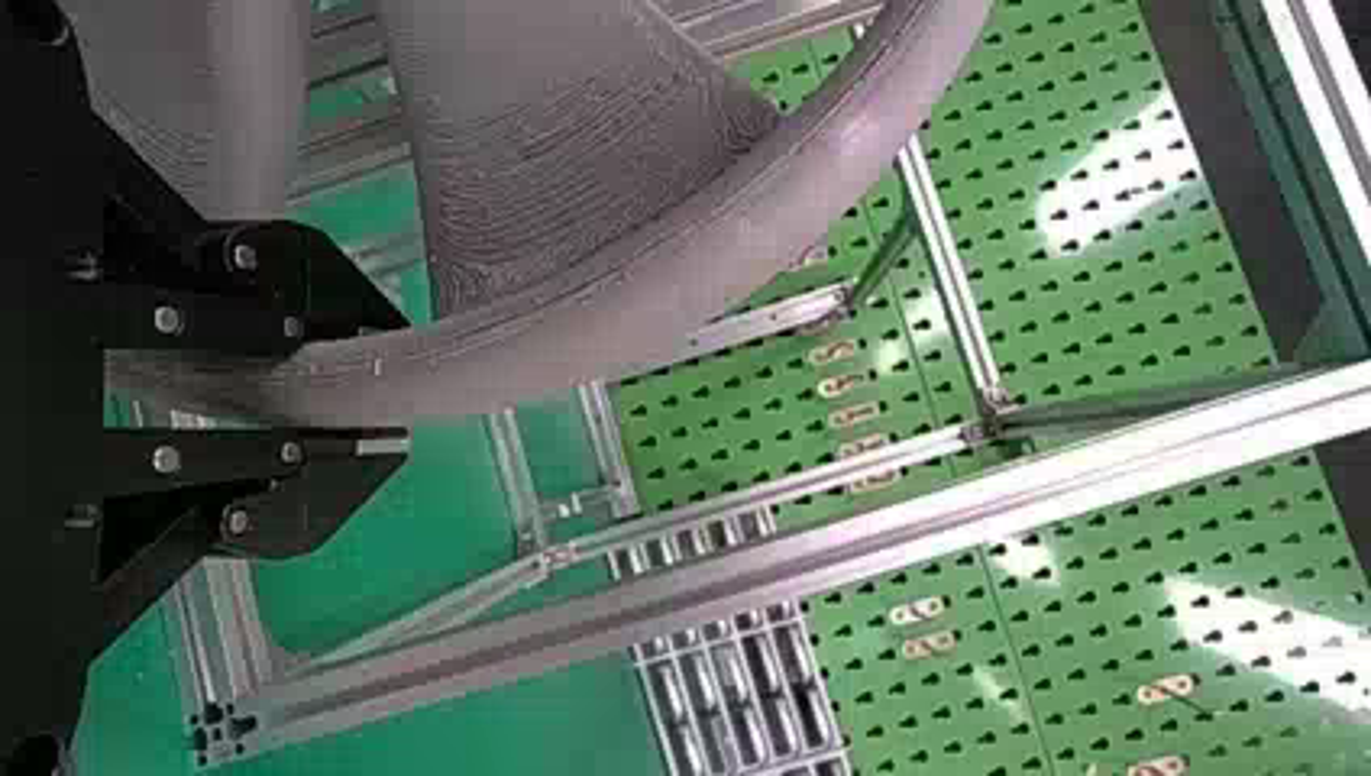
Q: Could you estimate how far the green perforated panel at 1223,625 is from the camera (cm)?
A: 99.1
